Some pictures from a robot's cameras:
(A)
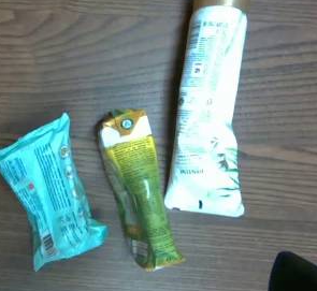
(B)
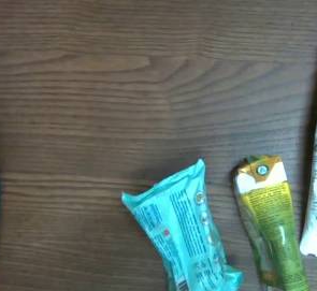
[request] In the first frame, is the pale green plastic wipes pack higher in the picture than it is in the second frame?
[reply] yes
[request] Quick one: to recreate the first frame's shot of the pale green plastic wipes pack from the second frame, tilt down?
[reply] yes
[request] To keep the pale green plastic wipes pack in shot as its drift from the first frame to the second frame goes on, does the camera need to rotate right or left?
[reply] right
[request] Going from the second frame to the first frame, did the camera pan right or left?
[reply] right
